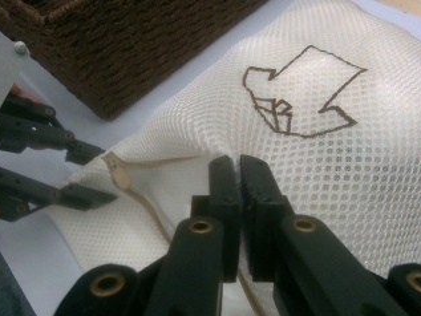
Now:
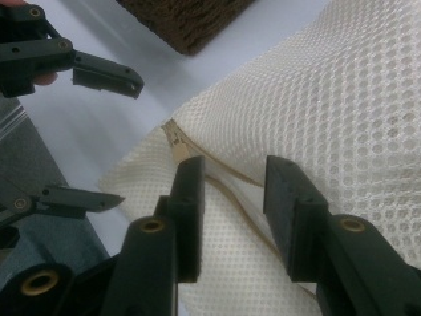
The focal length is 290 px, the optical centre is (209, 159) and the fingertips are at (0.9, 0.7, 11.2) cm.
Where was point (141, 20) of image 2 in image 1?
[70, 91]
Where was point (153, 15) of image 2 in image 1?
[79, 88]
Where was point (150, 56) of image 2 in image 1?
[76, 119]
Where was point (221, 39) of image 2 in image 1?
[134, 108]
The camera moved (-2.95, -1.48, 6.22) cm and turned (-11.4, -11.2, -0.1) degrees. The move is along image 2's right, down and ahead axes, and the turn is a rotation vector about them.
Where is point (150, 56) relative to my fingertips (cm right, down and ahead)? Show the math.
Match in image 1: (76, 119)
Lens distortion: small
With the camera's turn undone = (76, 119) rotated by (11.4, 11.2, 0.1) degrees = (135, 62)
Disparity in x = 135 − 150 = -15 px
Pixels from centre = 135 − 209 = -74 px
Depth = (focal length × move right − pixels from centre × move ahead) ÷ disparity = (290 × (-2.95) − (-74) × 6.22) ÷ (-15) = (-855.5 − (-460.28)) ÷ (-15) = -395.22 ÷ (-15) = 26.3 cm
Right of the camera = (x − centre x) × depth ÷ focal length = (150 − 209) × 26.3 ÷ 290 = -5.4 cm
Down from the camera = (y − centre y) × depth ÷ focal length = (56 − 159) × 26.3 ÷ 290 = -9.3 cm
Offset = (right, down, depth) − fingertips = (-5.4, -9.3, 26.3) − (0.9, 0.7, 11.2) = (-6.3, -10.0, 15.1) cm
Would the fingertips close on that exact spot? no
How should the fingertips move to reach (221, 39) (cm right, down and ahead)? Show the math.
Match in image 1: (134, 108)
Lens distortion: small
With the camera's turn undone = (134, 108) rotated by (11.4, 11.2, 0.1) degrees = (190, 48)
Disparity in x = 190 − 221 = -31 px
Pixels from centre = 190 − 209 = -19 px
Depth = (focal length × move right − pixels from centre × move ahead) ÷ disparity = (290 × (-2.95) − (-19) × 6.22) ÷ (-31) = (-855.5 − (-118.18)) ÷ (-31) = -737.32 ÷ (-31) = 23.8 cm
Right of the camera = (x − centre x) × depth ÷ focal length = (221 − 209) × 23.8 ÷ 290 = 1.0 cm
Down from the camera = (y − centre y) × depth ÷ focal length = (39 − 159) × 23.8 ÷ 290 = -9.8 cm
Offset = (right, down, depth) − fingertips = (1.0, -9.8, 23.8) − (0.9, 0.7, 11.2) = (0.1, -10.5, 12.6) cm
Would the fingertips close on that exact spot? no
